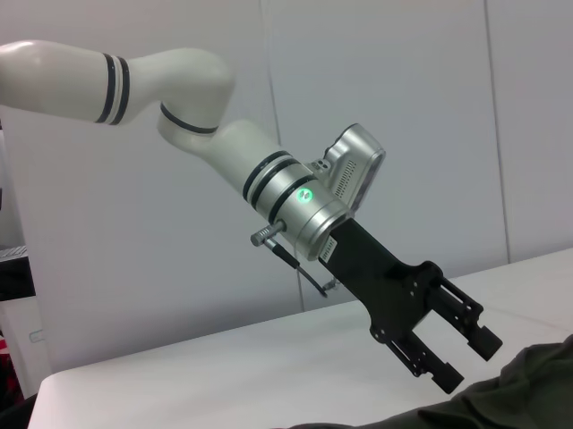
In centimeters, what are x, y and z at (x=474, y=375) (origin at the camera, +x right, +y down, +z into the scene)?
(18.3, 16.0, 54.8)

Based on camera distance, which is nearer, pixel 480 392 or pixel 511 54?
pixel 480 392

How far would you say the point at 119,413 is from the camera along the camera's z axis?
589mm

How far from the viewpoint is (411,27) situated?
940mm

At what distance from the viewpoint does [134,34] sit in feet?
2.658

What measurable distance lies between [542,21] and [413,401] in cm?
80.4

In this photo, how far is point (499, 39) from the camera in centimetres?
98.5

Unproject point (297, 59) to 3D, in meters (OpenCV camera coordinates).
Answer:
(0.010, -0.259, 0.894)

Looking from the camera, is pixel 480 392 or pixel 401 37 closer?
pixel 480 392

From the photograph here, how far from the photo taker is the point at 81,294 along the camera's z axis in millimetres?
805

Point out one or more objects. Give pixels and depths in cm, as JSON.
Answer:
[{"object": "cloth", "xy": [524, 385], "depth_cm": 46.5}, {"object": "pale wall", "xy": [403, 107], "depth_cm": 95.3}]

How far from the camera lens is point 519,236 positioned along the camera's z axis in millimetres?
1035

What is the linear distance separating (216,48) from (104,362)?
49.6 cm

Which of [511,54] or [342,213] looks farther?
[511,54]

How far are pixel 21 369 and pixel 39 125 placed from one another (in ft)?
3.818

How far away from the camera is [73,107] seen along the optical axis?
1.488 feet

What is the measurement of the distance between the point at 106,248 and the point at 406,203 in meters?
0.512

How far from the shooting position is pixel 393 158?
37.73 inches
